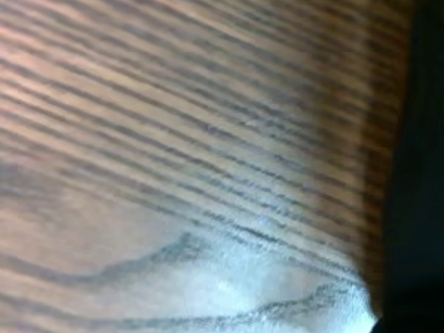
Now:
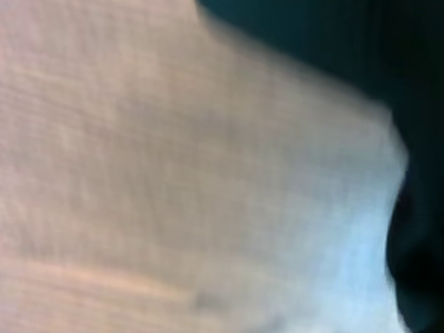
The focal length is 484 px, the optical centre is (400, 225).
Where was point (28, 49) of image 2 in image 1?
out of view
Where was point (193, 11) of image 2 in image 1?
out of view
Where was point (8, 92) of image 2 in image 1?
out of view
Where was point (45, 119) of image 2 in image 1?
out of view
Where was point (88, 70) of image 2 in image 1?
out of view
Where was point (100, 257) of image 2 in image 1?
out of view
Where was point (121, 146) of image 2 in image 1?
out of view
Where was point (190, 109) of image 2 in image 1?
out of view
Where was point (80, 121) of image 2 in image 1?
out of view
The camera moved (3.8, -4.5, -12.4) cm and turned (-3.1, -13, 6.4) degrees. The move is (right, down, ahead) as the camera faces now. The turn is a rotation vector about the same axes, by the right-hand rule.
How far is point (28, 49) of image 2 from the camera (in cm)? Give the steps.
In image 1: out of view, so can't triangulate
Depth by eye ≈ 18.5 cm
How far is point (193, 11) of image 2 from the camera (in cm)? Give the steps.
In image 1: out of view, so can't triangulate
Depth by eye ≈ 16.8 cm
